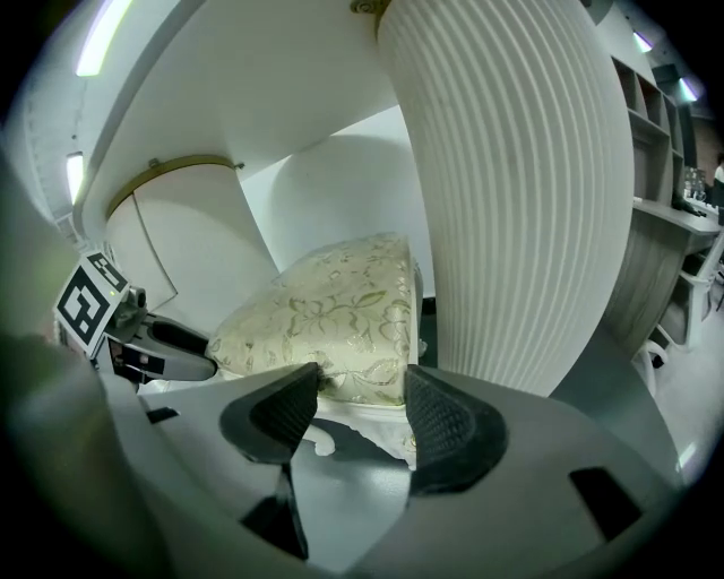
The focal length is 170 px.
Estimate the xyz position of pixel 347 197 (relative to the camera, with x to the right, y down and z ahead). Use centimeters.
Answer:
(-5.2, -29.9, 54.2)

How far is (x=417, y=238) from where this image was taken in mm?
553

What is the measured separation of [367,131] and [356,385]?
626mm

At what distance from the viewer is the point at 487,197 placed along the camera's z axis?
118mm

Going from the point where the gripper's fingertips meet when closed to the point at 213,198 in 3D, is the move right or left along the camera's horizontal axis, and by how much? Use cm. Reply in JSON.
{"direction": "left", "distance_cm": 32.2}

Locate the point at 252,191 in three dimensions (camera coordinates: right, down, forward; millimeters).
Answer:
(-470, -399, 599)

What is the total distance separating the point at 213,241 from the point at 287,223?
387mm

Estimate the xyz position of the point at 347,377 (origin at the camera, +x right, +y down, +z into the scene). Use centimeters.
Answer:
(-1.0, 5.7, 9.8)

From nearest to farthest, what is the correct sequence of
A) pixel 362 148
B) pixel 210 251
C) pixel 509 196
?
pixel 509 196, pixel 210 251, pixel 362 148

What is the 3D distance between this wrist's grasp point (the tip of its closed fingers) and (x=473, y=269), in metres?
0.155

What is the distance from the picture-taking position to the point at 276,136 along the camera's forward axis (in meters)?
0.332

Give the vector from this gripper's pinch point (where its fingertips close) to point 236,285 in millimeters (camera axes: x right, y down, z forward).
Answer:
(-292, -52, 244)

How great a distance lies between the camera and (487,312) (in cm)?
16.7

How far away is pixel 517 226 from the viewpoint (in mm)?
110

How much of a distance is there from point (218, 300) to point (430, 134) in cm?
46.3

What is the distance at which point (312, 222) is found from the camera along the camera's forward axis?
2.019 feet

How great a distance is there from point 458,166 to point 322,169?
531 millimetres

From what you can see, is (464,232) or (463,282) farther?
(463,282)

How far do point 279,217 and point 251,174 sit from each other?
21.2cm

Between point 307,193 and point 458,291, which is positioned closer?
point 458,291

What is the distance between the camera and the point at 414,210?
51.2 centimetres

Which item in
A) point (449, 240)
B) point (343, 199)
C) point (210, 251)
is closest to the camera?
point (449, 240)

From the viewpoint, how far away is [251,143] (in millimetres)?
308

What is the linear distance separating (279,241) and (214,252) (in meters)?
0.417

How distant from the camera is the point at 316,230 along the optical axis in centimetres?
62.7

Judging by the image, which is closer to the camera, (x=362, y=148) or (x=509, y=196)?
(x=509, y=196)
